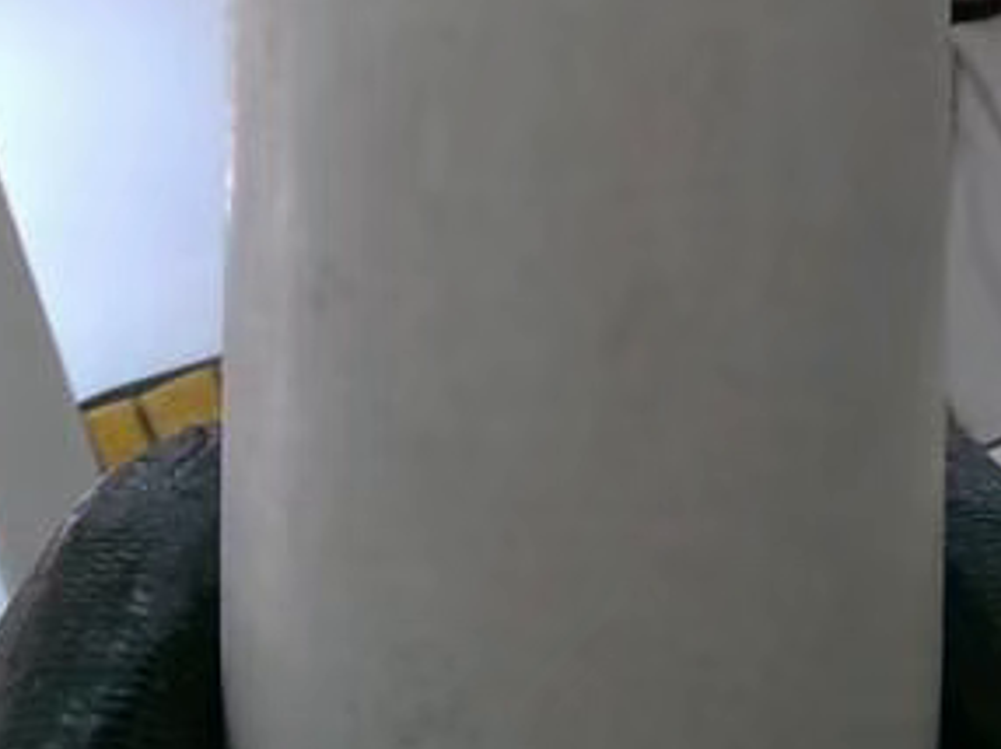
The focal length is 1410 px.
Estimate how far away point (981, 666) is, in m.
0.063
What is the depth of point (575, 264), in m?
0.055
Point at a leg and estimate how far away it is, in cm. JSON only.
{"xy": [586, 323], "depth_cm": 5.5}
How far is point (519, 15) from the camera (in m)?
0.055
